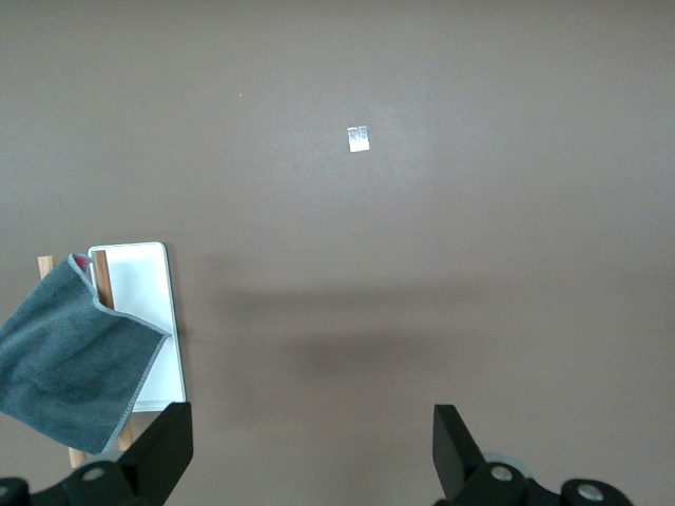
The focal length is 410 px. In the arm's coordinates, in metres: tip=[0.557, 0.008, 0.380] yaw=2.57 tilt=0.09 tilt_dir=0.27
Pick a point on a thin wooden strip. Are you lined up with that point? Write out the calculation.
Thin wooden strip: pixel (103, 275)
Going straight down, the gripper lands at: (350, 259)
Gap right in the picture ≈ -0.277 m
Gap up in the picture ≈ 0.000 m
Picture right, in the arm's axes = (cos(yaw), sin(yaw)) = (cos(2.57), sin(2.57)) = (-0.841, 0.541)
Picture up, in the arm's axes = (-sin(yaw), cos(yaw)) = (-0.541, -0.841)
Move = gap right * picture right + gap up * picture up = -0.277 * (-0.841, 0.541) + 0.000 * (-0.541, -0.841) = (0.233, -0.150) m
New position = tip + move = (0.557, 0.008) + (0.233, -0.150) = (0.790, -0.142) m
Length of the move = sqrt(0.233^2 + (-0.150)^2) = 0.277 m
Lined up (within 0.02 m)? 0.277 >= 0.02, so no
